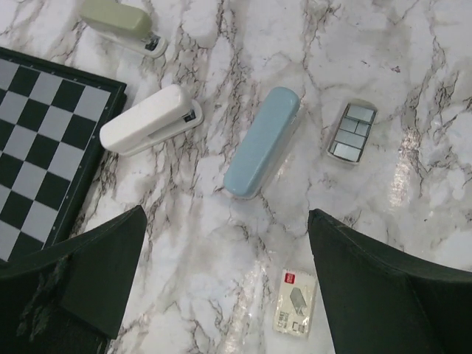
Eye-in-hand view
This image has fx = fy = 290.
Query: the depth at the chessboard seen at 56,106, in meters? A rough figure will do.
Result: 0.33 meters
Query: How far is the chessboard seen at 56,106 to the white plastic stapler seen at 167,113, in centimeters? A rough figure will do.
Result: 16 centimeters
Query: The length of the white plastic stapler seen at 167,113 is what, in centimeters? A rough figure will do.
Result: 10 centimeters
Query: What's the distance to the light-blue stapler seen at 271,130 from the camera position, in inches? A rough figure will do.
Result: 10 inches
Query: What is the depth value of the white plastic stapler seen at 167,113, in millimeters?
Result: 273 millimeters
